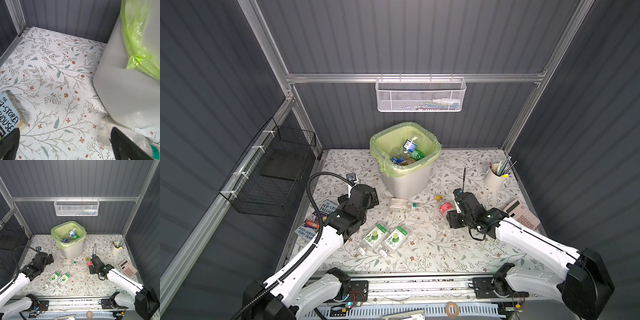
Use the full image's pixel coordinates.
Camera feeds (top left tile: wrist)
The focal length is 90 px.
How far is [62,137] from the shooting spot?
0.259 metres

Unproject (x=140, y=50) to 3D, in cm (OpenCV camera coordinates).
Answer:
(8.6, -4.0, 15.1)

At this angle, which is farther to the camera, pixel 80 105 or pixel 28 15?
pixel 28 15

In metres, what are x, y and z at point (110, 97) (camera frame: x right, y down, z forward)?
(0.081, 0.045, 0.272)

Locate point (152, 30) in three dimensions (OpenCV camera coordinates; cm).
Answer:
(9.3, -6.1, 13.9)

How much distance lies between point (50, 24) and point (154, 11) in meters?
0.484

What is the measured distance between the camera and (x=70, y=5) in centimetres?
41.5

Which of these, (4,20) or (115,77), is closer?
(115,77)

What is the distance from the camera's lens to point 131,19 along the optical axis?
0.502ft

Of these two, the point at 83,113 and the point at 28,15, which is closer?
the point at 83,113

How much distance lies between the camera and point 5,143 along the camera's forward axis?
0.207 ft

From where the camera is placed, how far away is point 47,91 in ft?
1.035

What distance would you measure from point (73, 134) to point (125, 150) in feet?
0.727

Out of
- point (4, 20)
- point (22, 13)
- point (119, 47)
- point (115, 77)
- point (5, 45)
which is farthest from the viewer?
point (22, 13)

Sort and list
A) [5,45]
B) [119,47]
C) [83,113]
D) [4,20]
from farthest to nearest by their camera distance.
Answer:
[5,45] → [4,20] → [83,113] → [119,47]

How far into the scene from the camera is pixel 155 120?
0.642ft

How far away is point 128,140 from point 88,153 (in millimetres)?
225

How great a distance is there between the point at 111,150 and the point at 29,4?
647mm

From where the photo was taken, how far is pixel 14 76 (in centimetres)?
31.6

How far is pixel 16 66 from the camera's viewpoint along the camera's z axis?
337mm

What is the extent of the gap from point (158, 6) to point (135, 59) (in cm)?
6.0

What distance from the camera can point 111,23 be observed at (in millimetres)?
468

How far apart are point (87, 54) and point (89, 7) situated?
0.189 m
